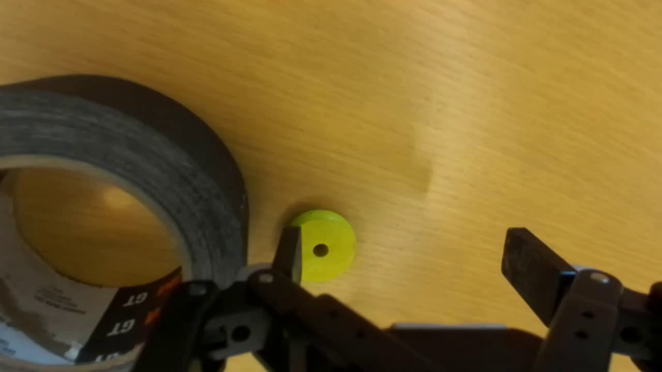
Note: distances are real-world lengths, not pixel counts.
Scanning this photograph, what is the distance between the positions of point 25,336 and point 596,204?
0.903ft

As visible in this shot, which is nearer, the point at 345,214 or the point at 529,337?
the point at 529,337

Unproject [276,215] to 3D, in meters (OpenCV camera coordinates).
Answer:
(-0.027, 0.013, 0.184)

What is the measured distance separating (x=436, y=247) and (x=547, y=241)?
6.8cm

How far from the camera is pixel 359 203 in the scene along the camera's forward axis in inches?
7.44

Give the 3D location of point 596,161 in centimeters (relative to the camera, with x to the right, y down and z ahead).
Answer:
(14.1, -1.4, 20.3)

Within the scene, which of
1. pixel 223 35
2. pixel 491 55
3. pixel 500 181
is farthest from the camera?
pixel 500 181

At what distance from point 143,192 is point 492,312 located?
0.208 metres

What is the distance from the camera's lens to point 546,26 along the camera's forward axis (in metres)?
0.170

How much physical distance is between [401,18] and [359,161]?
6.5 cm

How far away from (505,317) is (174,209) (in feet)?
0.683

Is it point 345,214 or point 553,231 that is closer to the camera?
point 345,214

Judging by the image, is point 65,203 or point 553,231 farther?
point 553,231

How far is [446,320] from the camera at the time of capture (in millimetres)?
229

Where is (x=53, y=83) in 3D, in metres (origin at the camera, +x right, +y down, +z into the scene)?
(-0.092, -0.035, 0.125)

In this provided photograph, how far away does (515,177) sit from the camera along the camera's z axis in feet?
0.652

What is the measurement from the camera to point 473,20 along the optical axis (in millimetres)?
164

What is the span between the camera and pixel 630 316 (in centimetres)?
11.1

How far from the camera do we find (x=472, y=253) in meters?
0.213

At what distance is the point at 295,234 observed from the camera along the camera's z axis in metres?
0.145

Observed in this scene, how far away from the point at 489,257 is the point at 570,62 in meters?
0.108

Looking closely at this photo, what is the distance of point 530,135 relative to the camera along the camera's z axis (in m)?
0.190

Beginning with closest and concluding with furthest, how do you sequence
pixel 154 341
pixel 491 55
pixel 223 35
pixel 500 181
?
pixel 154 341 → pixel 223 35 → pixel 491 55 → pixel 500 181
